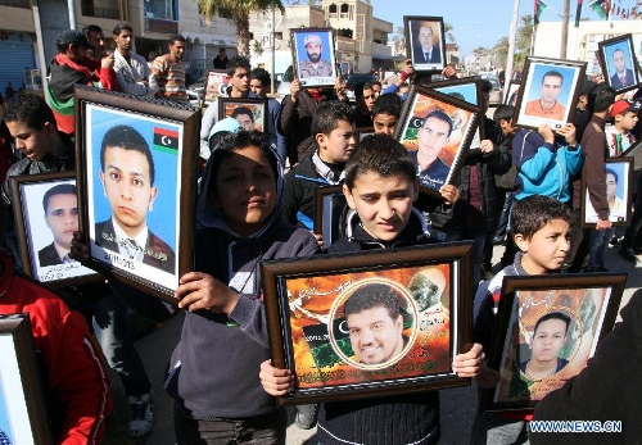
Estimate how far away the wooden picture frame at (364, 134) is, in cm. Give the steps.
Endpoints: (355, 139), (373, 129)
Actual size: about 16.8 cm
Apparent size = sqrt((373 - 355)^2 + (139 - 129)^2) = 21 px
Focal length: about 540 px
Depth = focal length * actual size / apparent size = 540 * 16.8 / 21 = 432.0 cm
